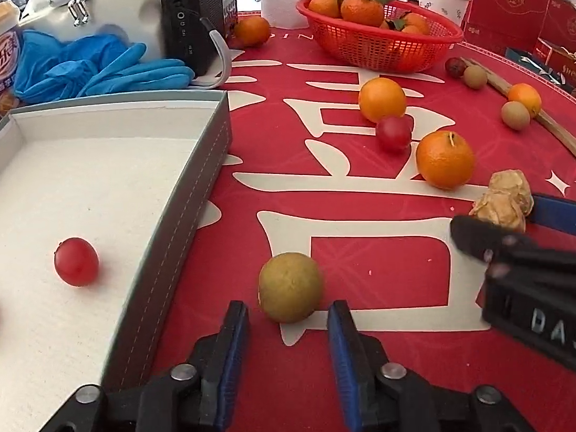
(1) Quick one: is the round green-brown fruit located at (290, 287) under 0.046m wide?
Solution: Yes.
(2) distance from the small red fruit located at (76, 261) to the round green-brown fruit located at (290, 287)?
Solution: 9.5cm.
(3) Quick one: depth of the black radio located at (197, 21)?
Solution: 21.8cm.
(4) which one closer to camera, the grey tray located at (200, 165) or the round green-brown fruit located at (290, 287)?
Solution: The round green-brown fruit.
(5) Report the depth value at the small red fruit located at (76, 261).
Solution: 12.1cm.
